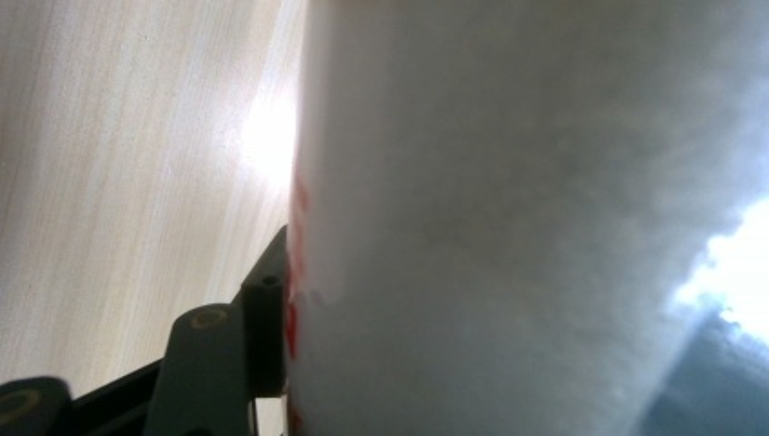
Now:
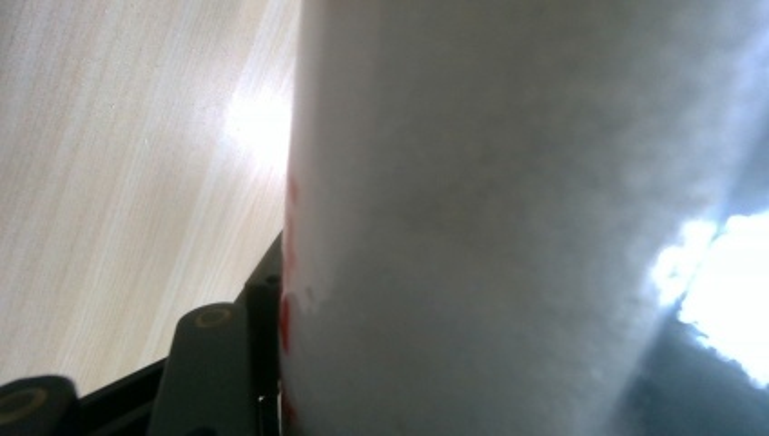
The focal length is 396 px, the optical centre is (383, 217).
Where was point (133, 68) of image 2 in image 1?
[151, 99]
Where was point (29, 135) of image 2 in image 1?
[58, 177]
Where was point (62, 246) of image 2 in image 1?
[97, 283]
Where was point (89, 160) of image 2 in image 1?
[116, 196]
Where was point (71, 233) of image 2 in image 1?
[105, 269]
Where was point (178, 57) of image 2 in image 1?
[194, 83]
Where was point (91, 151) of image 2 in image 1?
[117, 186]
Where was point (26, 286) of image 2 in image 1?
[66, 326]
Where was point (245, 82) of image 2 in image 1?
[261, 101]
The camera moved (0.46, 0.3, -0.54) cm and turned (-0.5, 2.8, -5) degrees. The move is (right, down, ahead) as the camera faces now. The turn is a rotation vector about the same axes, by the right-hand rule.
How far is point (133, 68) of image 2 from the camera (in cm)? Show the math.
Match in image 1: (151, 99)
Lens distortion: small
With the camera's turn undone = (151, 99) rotated by (0.5, -2.8, 5) degrees = (135, 70)
Parallax in x = 135 - 133 = 2 px, too small to triangulate
Depth by eye ≈ 15.6 cm
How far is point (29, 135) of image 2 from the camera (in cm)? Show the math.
Match in image 1: (58, 177)
Lens distortion: small
With the camera's turn undone = (58, 177) rotated by (0.5, -2.8, 5) degrees = (29, 141)
Parallax in y = 141 - 135 = 6 px, too small to triangulate
Depth by eye ≈ 12.9 cm
